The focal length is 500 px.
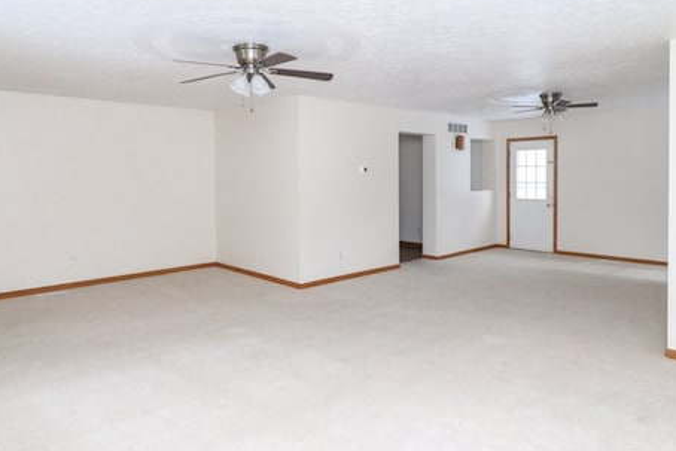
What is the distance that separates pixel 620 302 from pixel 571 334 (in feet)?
4.47

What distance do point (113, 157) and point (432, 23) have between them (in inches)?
189

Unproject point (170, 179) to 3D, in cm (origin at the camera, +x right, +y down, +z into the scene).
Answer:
(-228, -64, 690)

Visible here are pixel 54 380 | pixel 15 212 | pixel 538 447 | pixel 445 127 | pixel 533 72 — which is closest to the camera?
pixel 538 447

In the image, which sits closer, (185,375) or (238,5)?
(238,5)

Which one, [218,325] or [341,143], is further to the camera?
[341,143]

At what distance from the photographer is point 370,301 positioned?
17.5 ft

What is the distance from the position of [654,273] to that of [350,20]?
581 cm

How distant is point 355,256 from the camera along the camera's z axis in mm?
6470

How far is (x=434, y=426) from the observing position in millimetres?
2729

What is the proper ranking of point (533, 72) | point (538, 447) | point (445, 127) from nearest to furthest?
point (538, 447) → point (533, 72) → point (445, 127)

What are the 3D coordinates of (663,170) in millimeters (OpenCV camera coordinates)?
(4640, -788, 6987)

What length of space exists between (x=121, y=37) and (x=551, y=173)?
6937 millimetres

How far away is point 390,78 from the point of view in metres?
4.71

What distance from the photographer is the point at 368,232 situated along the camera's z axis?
260 inches

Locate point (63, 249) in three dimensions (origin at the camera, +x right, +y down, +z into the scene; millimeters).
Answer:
(-3273, 276, 6104)

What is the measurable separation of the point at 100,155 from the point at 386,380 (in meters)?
4.77

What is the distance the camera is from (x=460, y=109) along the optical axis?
7026 millimetres

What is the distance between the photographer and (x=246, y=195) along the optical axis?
670cm

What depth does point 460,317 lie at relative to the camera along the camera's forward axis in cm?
472

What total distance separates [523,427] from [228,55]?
10.4 feet

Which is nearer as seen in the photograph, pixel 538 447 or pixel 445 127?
pixel 538 447

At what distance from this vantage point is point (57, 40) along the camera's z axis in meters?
3.45
